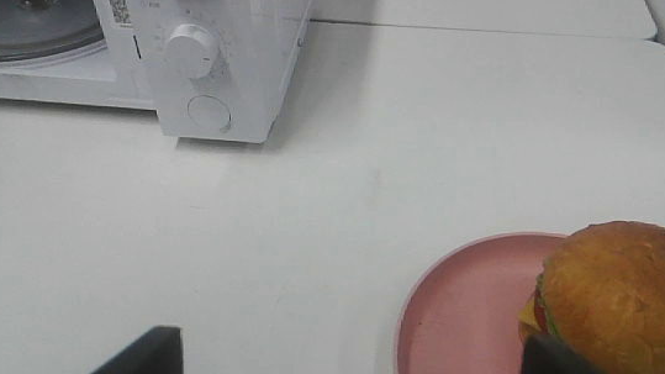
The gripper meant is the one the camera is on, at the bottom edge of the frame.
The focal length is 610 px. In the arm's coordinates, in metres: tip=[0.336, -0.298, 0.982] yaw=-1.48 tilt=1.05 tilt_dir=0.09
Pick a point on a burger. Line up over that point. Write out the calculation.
Burger: pixel (634, 305)
Going straight down, the gripper lands: below the image
Offset right in the image ≈ 0.135 m
Offset up in the image ≈ 0.098 m
Image right, in the arm's axes = (cos(yaw), sin(yaw)) = (cos(-1.48), sin(-1.48)) = (0.091, -0.996)
Image up, in the arm's axes = (-sin(yaw), cos(yaw)) = (0.996, 0.091)
Move = offset right * image right + offset up * image up = 0.135 * (0.091, -0.996) + 0.098 * (0.996, 0.091) = (0.110, -0.126) m
Goal = tip + move = (0.336, -0.298) + (0.110, -0.126) = (0.446, -0.424) m
Distance to move = sqrt(0.110^2 + (-0.126)^2) = 0.167 m
Lined up before the move (within 0.02 m)? 0.167 >= 0.02, so no
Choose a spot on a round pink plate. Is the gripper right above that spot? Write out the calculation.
Round pink plate: pixel (464, 359)
Going straight down, the gripper lands: below the image
Offset right in the image ≈ 0.072 m
Offset up in the image ≈ 0.116 m
Image right, in the arm's axes = (cos(yaw), sin(yaw)) = (cos(-1.48), sin(-1.48)) = (0.091, -0.996)
Image up, in the arm's axes = (-sin(yaw), cos(yaw)) = (0.996, 0.091)
Move = offset right * image right + offset up * image up = 0.072 * (0.091, -0.996) + 0.116 * (0.996, 0.091) = (0.122, -0.061) m
Goal = tip + move = (0.336, -0.298) + (0.122, -0.061) = (0.458, -0.359) m
Distance to move = sqrt(0.122^2 + (-0.061)^2) = 0.136 m
Lined up (within 0.02 m)? 0.136 >= 0.02, so no
